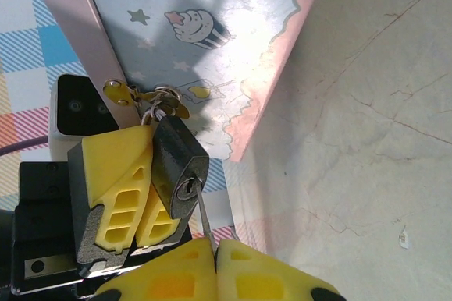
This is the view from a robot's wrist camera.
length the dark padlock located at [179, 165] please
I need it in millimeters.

39 millimeters

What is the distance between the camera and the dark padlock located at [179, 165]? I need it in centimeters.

11.2 centimeters

